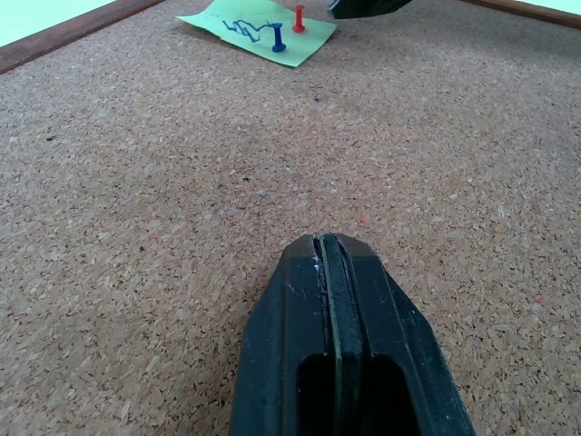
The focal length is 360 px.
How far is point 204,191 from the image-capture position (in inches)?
4.78

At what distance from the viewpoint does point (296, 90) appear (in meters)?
0.163

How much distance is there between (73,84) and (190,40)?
64mm

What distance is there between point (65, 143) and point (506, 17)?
0.875 feet

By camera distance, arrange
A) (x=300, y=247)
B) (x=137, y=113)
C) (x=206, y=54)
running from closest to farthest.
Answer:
1. (x=300, y=247)
2. (x=137, y=113)
3. (x=206, y=54)

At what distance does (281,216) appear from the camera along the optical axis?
116 millimetres

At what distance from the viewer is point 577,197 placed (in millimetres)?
129

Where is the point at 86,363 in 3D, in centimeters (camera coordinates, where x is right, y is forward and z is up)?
(-4.9, 8.5, -3.5)

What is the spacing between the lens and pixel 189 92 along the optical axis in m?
0.158

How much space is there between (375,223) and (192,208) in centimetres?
6.0

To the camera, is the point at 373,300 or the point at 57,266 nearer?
the point at 373,300

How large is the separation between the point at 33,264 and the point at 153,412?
57 millimetres

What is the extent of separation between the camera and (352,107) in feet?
0.516

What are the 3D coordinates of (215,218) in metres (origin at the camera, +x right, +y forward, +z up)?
(-0.024, 0.114, 0.001)

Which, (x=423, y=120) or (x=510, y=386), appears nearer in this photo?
(x=510, y=386)

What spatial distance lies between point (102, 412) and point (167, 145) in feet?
0.300

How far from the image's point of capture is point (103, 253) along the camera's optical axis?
0.104 meters

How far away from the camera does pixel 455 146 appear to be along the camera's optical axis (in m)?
0.143

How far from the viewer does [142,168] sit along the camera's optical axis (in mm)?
127

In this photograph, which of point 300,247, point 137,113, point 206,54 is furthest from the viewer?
point 206,54

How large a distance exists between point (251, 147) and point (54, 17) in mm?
159

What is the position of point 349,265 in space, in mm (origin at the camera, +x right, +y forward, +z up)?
(13, 79, -10)

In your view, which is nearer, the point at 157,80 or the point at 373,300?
the point at 373,300
